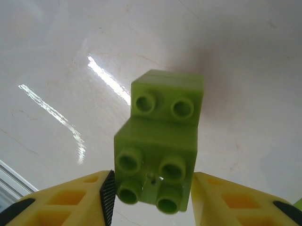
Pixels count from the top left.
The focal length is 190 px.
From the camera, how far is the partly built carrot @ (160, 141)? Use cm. It's about 8.1 centimetres away.
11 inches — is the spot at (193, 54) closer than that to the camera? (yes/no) yes
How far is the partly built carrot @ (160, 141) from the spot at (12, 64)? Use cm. ~18.9 centimetres
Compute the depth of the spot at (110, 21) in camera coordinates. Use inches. Somewhere near 5.7 inches.
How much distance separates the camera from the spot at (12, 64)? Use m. Roughly 0.186 metres from the viewpoint.
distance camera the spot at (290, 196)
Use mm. About 171 millimetres.
